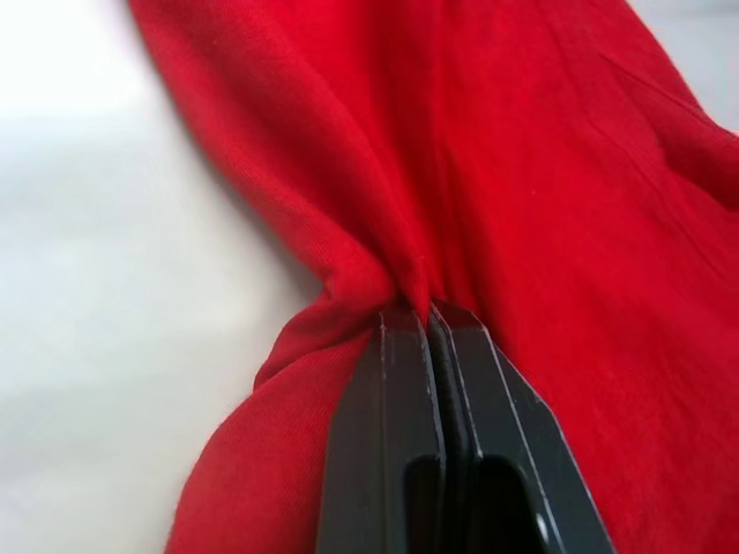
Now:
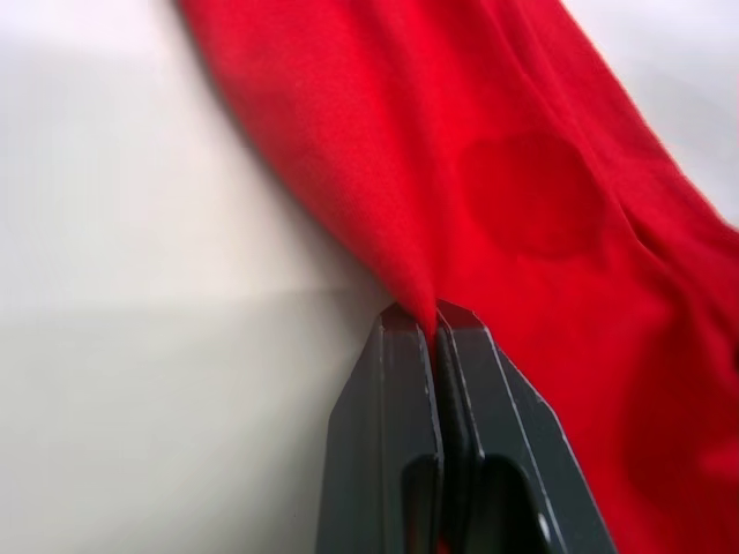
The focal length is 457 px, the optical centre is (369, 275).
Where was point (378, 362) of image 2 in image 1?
on the gripper
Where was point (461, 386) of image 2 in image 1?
on the gripper
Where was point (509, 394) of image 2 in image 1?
on the gripper
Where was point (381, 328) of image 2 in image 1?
on the gripper
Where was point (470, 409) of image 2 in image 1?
on the gripper
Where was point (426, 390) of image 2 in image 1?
on the gripper
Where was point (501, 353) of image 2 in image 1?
on the gripper
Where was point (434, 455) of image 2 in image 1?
on the gripper
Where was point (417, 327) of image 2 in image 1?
on the gripper
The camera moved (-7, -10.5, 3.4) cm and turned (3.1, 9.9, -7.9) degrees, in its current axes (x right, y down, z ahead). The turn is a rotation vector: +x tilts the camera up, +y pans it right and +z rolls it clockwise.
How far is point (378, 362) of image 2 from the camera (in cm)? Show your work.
Match in image 1: it moves with the camera, so can't triangulate
Estimated depth ≈ 6.7 cm
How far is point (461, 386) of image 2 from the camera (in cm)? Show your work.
Match in image 1: it moves with the camera, so can't triangulate
Estimated depth ≈ 6.5 cm
